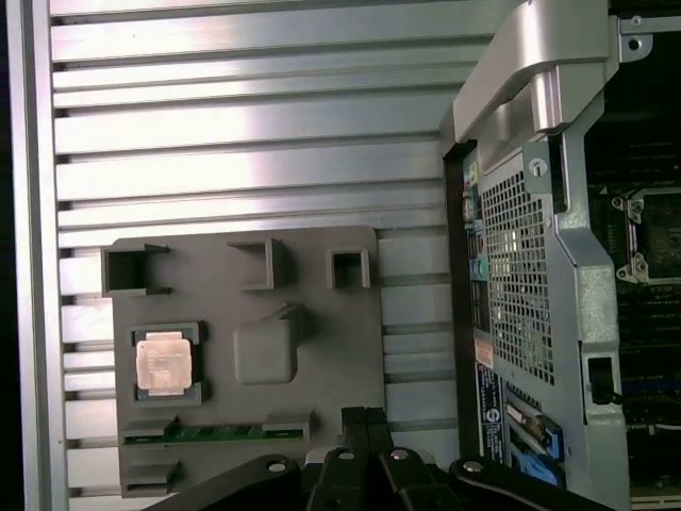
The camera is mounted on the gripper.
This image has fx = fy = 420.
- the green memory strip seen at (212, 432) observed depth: 32.9 centimeters
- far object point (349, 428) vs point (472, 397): point (472, 397)
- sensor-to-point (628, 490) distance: 17.5 centimeters
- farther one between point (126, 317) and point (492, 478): point (126, 317)
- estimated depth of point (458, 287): 33.1 centimeters
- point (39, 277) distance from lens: 35.3 centimeters
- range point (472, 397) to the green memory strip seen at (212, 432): 20.6 centimeters
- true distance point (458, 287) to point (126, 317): 26.9 centimeters
